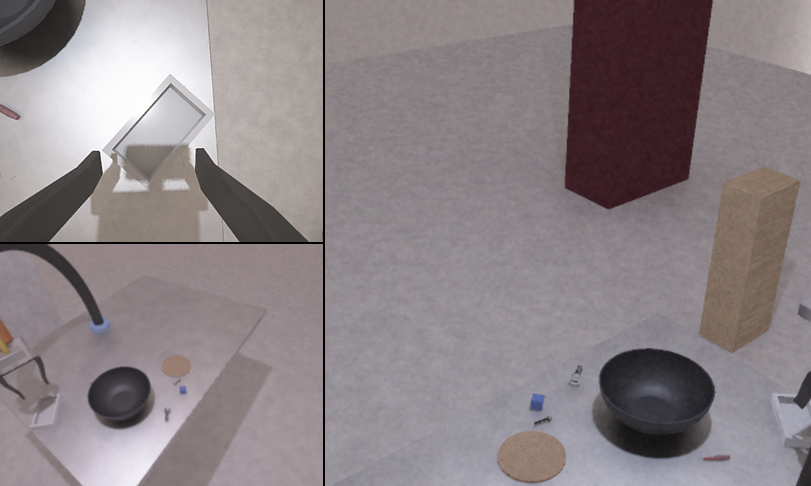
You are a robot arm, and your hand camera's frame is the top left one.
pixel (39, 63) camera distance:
8 in
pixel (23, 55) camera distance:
8 in
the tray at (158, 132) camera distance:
8 in
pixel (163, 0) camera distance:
9 in
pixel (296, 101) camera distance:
40 in
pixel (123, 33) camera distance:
9 in
